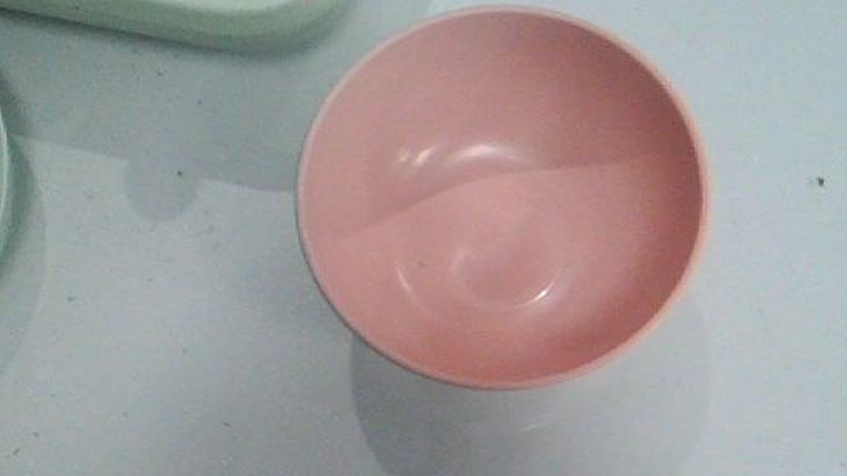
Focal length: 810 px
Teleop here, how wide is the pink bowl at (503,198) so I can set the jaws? roughly 13.4 centimetres
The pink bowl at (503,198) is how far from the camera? roughly 31.7 centimetres
